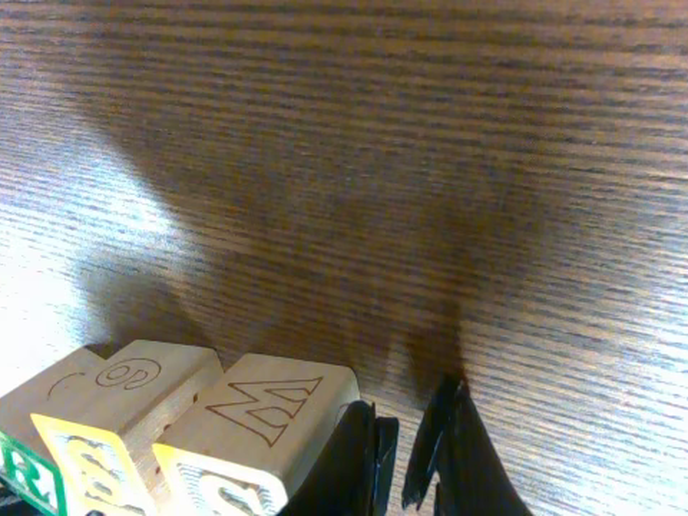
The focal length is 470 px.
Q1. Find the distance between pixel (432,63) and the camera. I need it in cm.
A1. 7.2

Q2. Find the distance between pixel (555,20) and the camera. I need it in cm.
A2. 6.3

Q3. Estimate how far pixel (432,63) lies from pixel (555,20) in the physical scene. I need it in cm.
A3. 1.9

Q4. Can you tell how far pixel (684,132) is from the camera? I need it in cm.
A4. 6.1

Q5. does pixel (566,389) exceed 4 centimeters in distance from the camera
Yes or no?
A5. yes

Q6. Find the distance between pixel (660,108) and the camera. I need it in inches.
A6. 2.4

